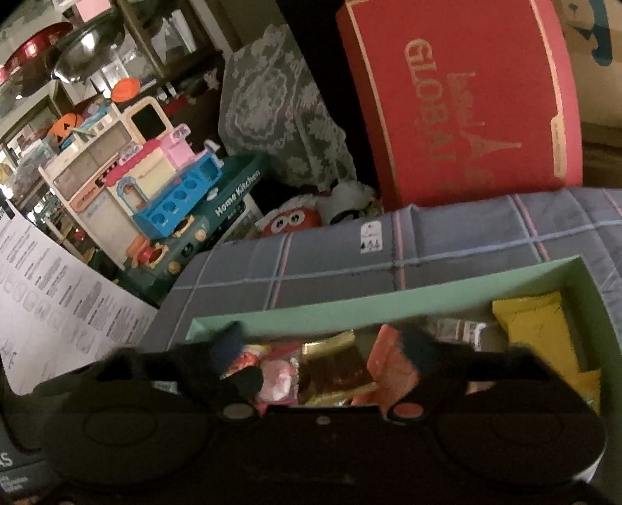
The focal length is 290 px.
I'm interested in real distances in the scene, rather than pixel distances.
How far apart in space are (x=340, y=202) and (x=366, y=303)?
0.538 m

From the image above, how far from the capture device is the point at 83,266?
0.469 meters

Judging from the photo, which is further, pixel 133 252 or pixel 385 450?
pixel 133 252

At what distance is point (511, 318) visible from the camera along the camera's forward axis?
0.191m

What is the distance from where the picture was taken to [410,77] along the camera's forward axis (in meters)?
0.332

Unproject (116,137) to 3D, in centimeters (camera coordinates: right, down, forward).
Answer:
(-59.4, -34.4, 62.5)

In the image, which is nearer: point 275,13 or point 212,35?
point 275,13

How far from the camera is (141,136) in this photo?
669 mm

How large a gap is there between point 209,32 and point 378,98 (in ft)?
3.316

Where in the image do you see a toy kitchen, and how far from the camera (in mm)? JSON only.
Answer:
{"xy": [156, 187], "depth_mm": 709}

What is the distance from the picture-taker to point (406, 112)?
0.363 metres

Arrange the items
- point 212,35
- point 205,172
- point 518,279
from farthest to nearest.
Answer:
1. point 212,35
2. point 205,172
3. point 518,279

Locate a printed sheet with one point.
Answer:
(58,303)

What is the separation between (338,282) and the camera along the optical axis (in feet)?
1.071

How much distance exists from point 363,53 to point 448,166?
20.8 centimetres

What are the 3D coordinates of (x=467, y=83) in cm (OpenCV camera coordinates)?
(19.6, -23.3, 30.2)

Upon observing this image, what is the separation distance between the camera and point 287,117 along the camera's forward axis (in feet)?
2.408

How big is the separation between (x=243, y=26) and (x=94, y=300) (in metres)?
1.106

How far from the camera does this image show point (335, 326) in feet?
0.849

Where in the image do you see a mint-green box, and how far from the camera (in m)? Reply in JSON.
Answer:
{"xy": [393, 305], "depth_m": 0.229}
